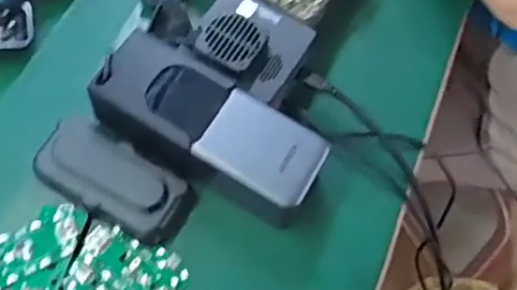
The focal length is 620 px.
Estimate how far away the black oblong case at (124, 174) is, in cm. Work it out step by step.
Opposite edges: (45, 140), (181, 227)
Actual size ≈ 10.8 cm
Size in pixels = √((181 − 45)² + (227 − 140)²) = 161 px
Depth = focal length × actual size / size in pixels = 620 × 10.8 / 161 = 41.6 cm
